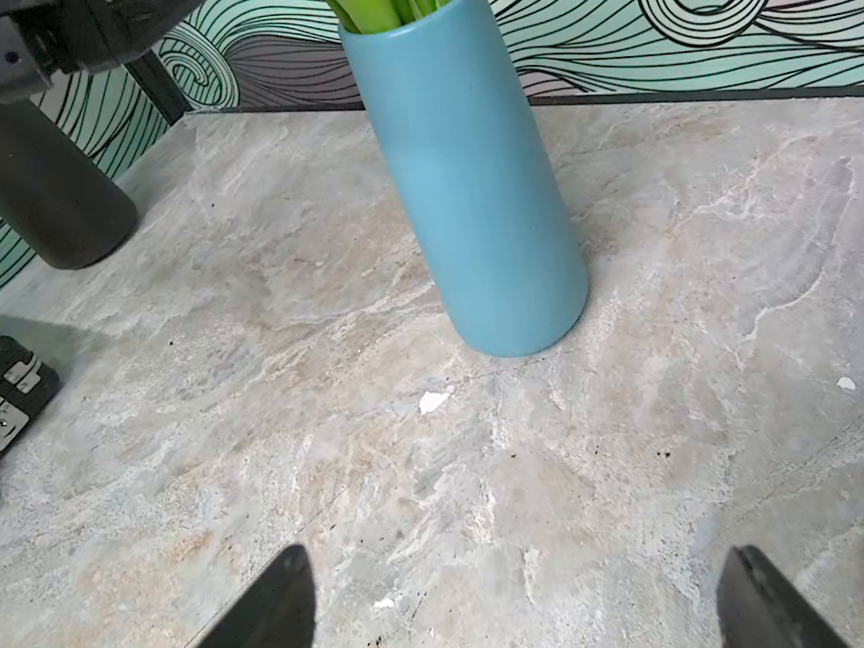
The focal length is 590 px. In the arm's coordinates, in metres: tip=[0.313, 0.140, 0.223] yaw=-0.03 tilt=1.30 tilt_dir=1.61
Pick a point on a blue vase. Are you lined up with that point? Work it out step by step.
Blue vase: at (432, 71)
Going straight down, the gripper lands: below the image
Gap right in the image ≈ -0.042 m
Gap up in the image ≈ 0.213 m
Image right, in the arm's axes = (cos(yaw), sin(yaw)) = (cos(-0.03), sin(-0.03)) = (1.000, -0.030)
Image up, in the arm's axes = (-sin(yaw), cos(yaw)) = (0.030, 1.000)
Move = gap right × image right + gap up × image up = -0.042 × (1.000, -0.030) + 0.213 × (0.030, 1.000) = (-0.036, 0.214) m
New position = tip + move = (0.313, 0.140) + (-0.036, 0.214) = (0.277, 0.354) m
Length of the move = √((-0.036)² + 0.214²) = 0.217 m
Lined up (within 0.02 m)? 0.217 ≥ 0.02, so no
